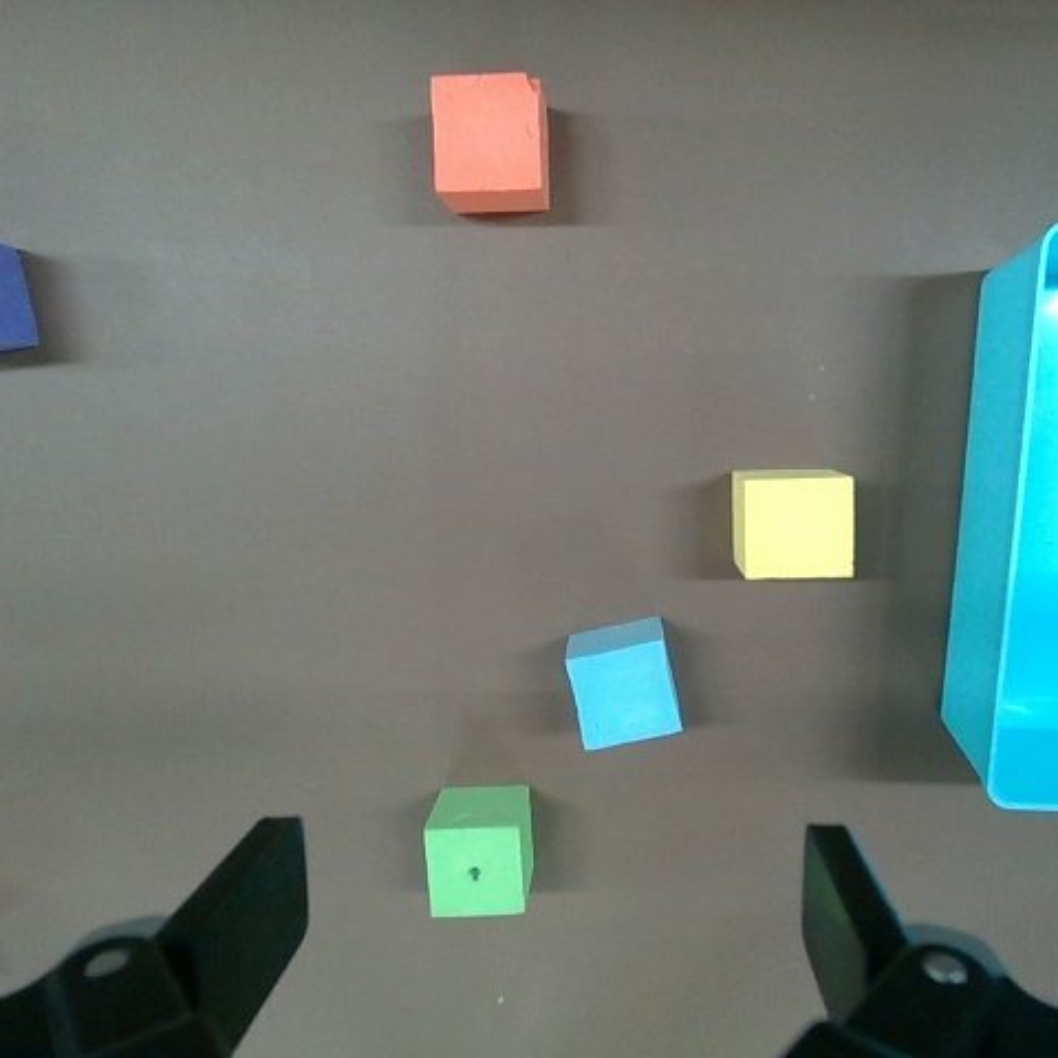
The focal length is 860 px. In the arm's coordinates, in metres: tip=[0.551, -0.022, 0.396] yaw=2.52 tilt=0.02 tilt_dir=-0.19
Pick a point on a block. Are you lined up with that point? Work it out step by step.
Block: pixel (488, 115)
Going straight down, the gripper lands at: (606, 547)
Offset right in the picture ≈ -0.061 m
Offset up in the picture ≈ 0.249 m
Picture right, in the arm's axes = (cos(yaw), sin(yaw)) = (cos(2.52), sin(2.52)) = (-0.813, 0.582)
Picture up, in the arm's axes = (-sin(yaw), cos(yaw)) = (-0.582, -0.813)
Move = offset right × picture right + offset up × picture up = -0.061 × (-0.813, 0.582) + 0.249 × (-0.582, -0.813) = (-0.095, -0.238) m
New position = tip + move = (0.551, -0.022) + (-0.095, -0.238) = (0.456, -0.260) m
Distance to move = √((-0.095)² + (-0.238)²) = 0.256 m
Lined up (within 0.02 m)? 0.256 ≥ 0.02, so no
